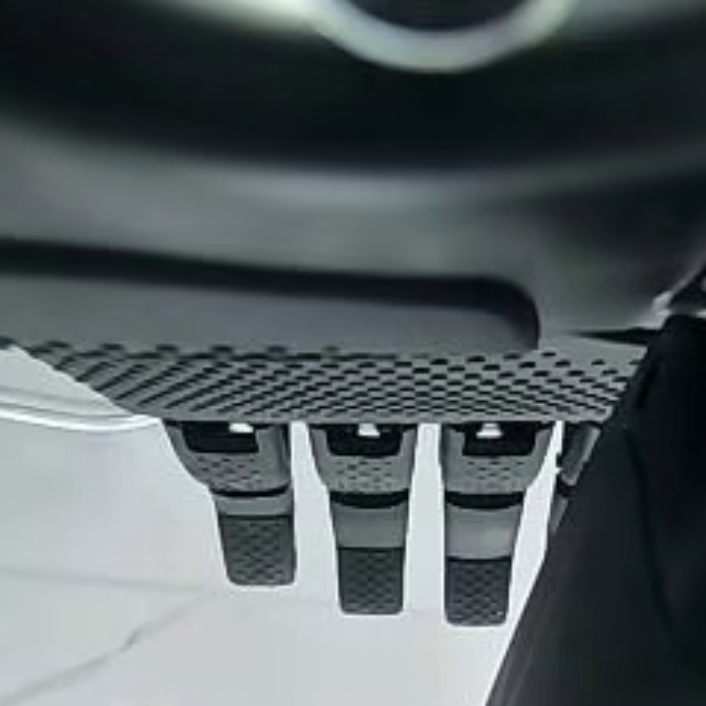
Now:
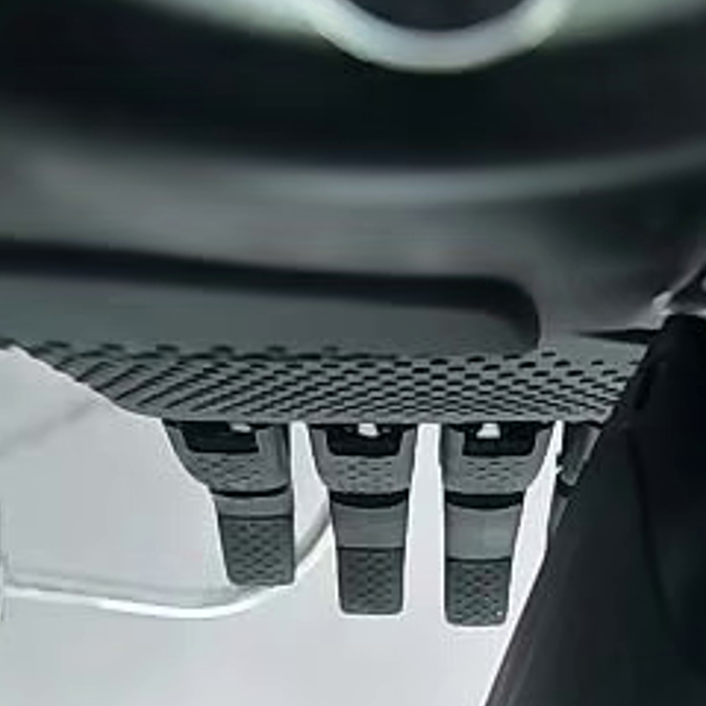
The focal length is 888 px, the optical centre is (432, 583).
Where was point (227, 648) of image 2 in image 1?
[139, 476]
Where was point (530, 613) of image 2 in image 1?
on the gripper
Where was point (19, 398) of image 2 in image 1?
out of view
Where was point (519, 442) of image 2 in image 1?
on the gripper
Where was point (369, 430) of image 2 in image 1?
on the gripper
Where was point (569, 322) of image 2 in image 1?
on the gripper
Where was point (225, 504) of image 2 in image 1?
on the gripper
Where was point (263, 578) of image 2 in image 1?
on the gripper
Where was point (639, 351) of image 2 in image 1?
on the gripper
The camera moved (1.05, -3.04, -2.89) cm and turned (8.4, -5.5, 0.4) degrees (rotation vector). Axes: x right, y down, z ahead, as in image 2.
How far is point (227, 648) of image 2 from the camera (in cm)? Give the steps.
Match in image 1: (139, 476)
Lens distortion: small
With the camera's turn undone = (139, 476) rotated by (-8.4, 5.5, -0.4) degrees = (232, 610)
Parallax in y = 610 - 648 = -38 px
Pixels from centre = 610 - 583 = 27 px
Depth = (focal length * move down - pixels from centre * move ahead) / parallax = (888 * (-3.04) - 27 * (-2.89)) / (-38) = (-2699.52 - (-78.03)) / (-38) = -2621.49 / (-38) = 69.0 cm
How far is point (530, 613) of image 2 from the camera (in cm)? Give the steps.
Match in image 1: it moves with the camera, so can't triangulate
Depth ≈ 6.5 cm
